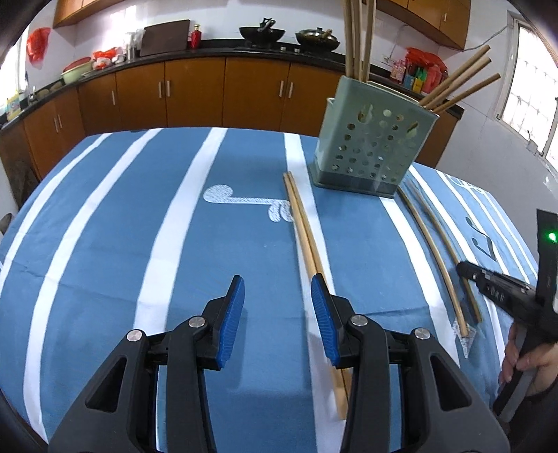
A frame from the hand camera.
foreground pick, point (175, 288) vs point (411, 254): point (175, 288)
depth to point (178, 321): 13 cm
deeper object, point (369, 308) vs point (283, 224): point (283, 224)
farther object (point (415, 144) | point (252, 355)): point (415, 144)
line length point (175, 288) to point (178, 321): 3 cm
